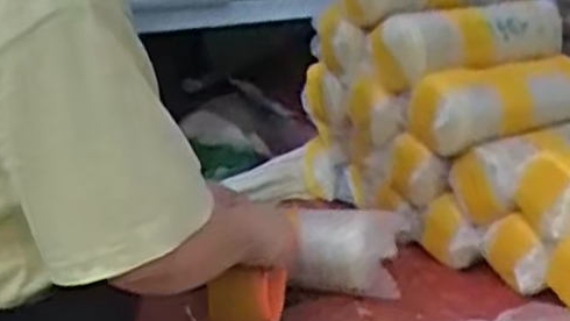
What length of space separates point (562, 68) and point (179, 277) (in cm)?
63.0

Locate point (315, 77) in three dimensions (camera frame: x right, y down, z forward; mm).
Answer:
(43, -116, 1248)

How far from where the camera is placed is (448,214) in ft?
3.492

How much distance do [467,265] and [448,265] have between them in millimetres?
38

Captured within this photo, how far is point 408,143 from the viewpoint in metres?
1.066

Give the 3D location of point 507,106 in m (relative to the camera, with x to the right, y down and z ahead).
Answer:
(0.262, -0.064, 1.036)

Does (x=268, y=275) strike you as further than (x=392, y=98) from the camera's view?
No

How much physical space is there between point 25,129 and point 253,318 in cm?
34.2

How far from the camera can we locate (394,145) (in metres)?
1.097

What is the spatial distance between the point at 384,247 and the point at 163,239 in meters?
0.450

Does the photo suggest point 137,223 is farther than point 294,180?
No

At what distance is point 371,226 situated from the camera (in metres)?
0.986

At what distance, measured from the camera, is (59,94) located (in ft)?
1.950

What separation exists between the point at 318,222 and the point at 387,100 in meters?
0.195

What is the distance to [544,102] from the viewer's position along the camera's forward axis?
3.462ft

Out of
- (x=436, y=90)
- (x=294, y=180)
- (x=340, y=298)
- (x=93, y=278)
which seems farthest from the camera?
(x=294, y=180)

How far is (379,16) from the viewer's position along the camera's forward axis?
108.6 cm

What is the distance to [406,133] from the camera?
1.060 metres

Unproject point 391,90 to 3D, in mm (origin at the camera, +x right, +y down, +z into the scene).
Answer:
(135, -89, 1128)

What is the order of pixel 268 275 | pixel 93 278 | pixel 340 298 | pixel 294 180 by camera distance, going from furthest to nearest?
pixel 294 180, pixel 340 298, pixel 268 275, pixel 93 278

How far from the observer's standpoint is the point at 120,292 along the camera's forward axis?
58.8cm

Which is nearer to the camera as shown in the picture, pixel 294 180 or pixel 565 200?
pixel 565 200

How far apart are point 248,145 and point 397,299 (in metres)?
0.534
